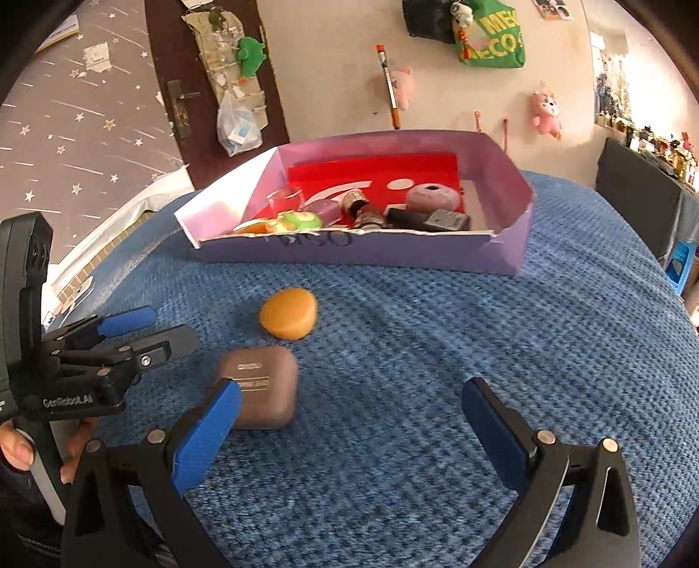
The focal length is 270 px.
How far off is the spot at (395,238) from whoever took this picture (inches)? -> 6.9 inches
At which pixel can you see a brown square case, and how far away, in inches? -> (262,387), 5.0 inches
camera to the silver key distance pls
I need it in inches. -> I can't spot any silver key.
